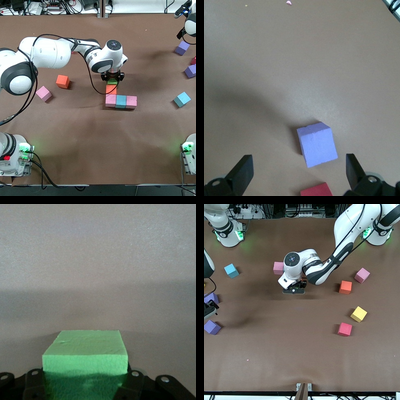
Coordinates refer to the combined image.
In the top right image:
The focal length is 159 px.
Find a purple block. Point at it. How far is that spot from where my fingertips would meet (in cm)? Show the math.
Where the fingertips would meet: at (299, 156), depth: about 16.4 cm
Purple block: at (317, 144), depth: about 28.4 cm
Forward = object depth - fingertip depth = 28.4 - 16.4 = 12.0 cm
Right of the fingertips: about 2.4 cm
Down from the fingertips: about 2.2 cm
Distance = sqrt(forward^2 + right^2 + down^2) = sqrt(12.0^2 + 2.4^2 + 2.2^2) = 12.4 cm
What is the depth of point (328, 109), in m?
0.344
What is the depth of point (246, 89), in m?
0.311
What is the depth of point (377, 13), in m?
0.359
